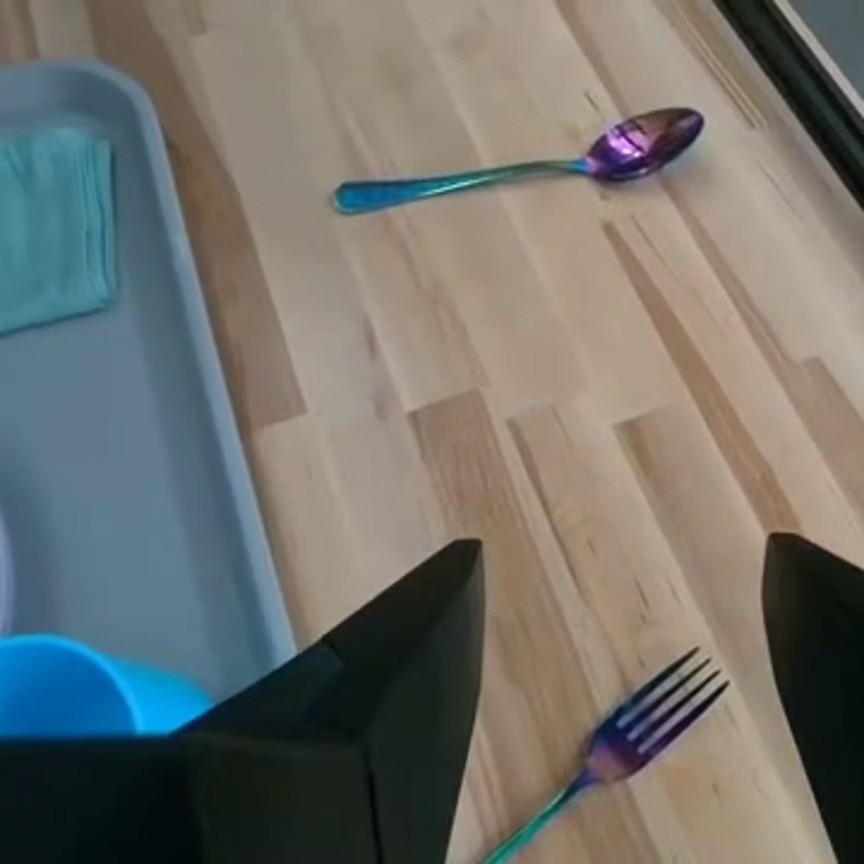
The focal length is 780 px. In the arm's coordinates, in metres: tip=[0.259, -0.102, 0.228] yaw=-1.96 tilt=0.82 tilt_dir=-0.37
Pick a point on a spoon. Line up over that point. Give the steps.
Spoon: pixel (534, 166)
Where the gripper would land: (587, 734)
Offset right in the image ≈ -0.024 m
Offset up in the image ≈ 0.298 m
Image right, in the arm's axes = (cos(yaw), sin(yaw)) = (cos(-1.96), sin(-1.96)) = (-0.379, -0.925)
Image up, in the arm's axes = (-sin(yaw), cos(yaw)) = (0.925, -0.379)
Move = offset right × image right + offset up × image up = -0.024 × (-0.379, -0.925) + 0.298 × (0.925, -0.379) = (0.285, -0.091) m
Target = tip + move = (0.259, -0.102) + (0.285, -0.091) = (0.544, -0.193) m
Distance to move = √(0.285² + (-0.091)²) = 0.299 m
Already lined up (within 0.02 m)? 0.299 ≥ 0.02, so no
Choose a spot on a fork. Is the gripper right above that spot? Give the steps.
Fork: pixel (632, 718)
Where the gripper would land: (587, 734)
Offset right in the image ≈ 0.019 m
Offset up in the image ≈ 0.007 m
Image right, in the arm's axes = (cos(yaw), sin(yaw)) = (cos(-1.96), sin(-1.96)) = (-0.379, -0.925)
Image up, in the arm's axes = (-sin(yaw), cos(yaw)) = (0.925, -0.379)
Move = offset right × image right + offset up × image up = 0.019 × (-0.379, -0.925) + 0.007 × (0.925, -0.379) = (-0.001, -0.020) m
Target = tip + move = (0.259, -0.102) + (-0.001, -0.020) = (0.258, -0.122) m
Distance to move = √((-0.001)² + (-0.020)²) = 0.02002 m
Lined up (within 0.02 m)? 0.02002 ≥ 0.02, so no
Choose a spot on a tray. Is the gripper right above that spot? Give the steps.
Tray: pixel (210, 411)
Where the gripper would land: (587, 734)
Offset right in the image ≈ -0.174 m
Offset up in the image ≈ 0.139 m
Image right, in the arm's axes = (cos(yaw), sin(yaw)) = (cos(-1.96), sin(-1.96)) = (-0.379, -0.925)
Image up, in the arm's axes = (-sin(yaw), cos(yaw)) = (0.925, -0.379)
Move = offset right × image right + offset up × image up = -0.174 × (-0.379, -0.925) + 0.139 × (0.925, -0.379) = (0.195, 0.108) m
Target = tip + move = (0.259, -0.102) + (0.195, 0.108) = (0.454, 0.006) m
Distance to move = √(0.195² + 0.108²) = 0.223 m
Lined up (within 0.02 m)? 0.223 ≥ 0.02, so no
